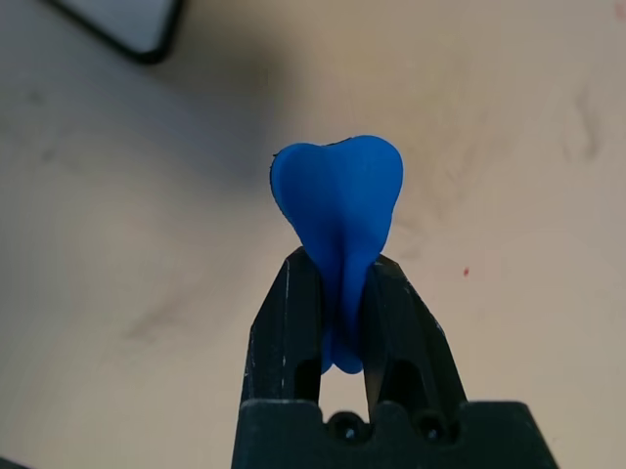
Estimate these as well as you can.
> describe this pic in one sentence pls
A black two-fingered gripper pinches a smooth blue piece that flares out at the top, over a pale, smudged surface with a dark-edged grey item in the top left corner.
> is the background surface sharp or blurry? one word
Blurry
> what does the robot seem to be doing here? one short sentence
The gripper is holding a blue object above a pale surface.
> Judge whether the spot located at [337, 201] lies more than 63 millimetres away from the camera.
yes
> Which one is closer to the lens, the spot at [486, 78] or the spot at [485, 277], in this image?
the spot at [486, 78]
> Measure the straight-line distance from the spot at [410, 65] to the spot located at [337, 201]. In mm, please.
97 millimetres
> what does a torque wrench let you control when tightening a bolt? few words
How much torque is applied
